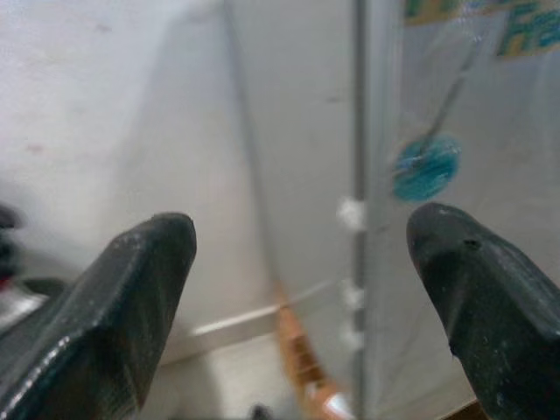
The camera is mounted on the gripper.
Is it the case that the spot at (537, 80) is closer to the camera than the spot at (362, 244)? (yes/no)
yes

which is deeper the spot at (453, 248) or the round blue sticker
round blue sticker

